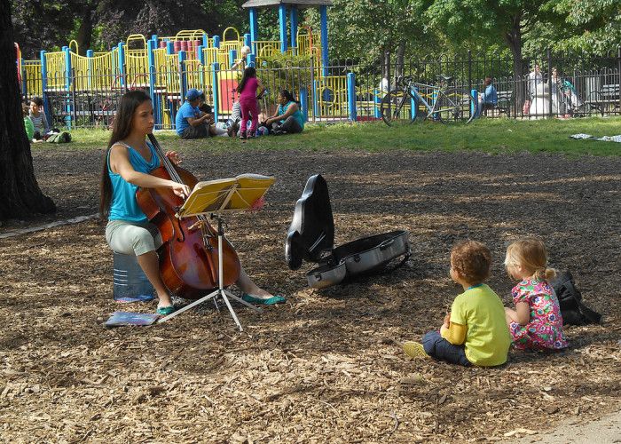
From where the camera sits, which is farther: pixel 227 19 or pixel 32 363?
pixel 227 19

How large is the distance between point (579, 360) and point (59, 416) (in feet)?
8.47

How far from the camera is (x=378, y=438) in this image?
3953mm

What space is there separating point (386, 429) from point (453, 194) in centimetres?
672

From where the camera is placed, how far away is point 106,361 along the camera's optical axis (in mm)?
5051

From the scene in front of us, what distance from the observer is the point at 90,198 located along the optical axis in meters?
11.0

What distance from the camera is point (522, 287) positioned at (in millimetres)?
5160

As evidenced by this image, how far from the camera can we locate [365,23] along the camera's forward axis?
4438 centimetres

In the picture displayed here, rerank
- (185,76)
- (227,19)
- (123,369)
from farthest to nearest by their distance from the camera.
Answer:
1. (227,19)
2. (185,76)
3. (123,369)

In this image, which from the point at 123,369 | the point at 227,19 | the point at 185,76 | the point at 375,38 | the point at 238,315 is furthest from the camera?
the point at 227,19

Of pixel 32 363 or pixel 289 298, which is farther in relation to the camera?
pixel 289 298

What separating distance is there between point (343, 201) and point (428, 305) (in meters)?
4.32

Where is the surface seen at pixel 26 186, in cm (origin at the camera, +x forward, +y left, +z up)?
(954, 281, 35)

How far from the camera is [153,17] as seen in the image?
145 feet

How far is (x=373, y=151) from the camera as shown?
1566cm

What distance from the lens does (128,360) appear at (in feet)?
16.6

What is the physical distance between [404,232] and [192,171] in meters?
6.86

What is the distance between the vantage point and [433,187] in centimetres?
1111

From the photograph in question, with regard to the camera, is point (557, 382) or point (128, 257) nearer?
point (557, 382)

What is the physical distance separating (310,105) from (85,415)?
68.5 feet

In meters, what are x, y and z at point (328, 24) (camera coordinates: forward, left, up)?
(45.47, -0.86, 9.31)

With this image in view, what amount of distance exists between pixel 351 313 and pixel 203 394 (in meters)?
1.58

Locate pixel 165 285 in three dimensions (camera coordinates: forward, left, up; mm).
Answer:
(5961, 897, -392)
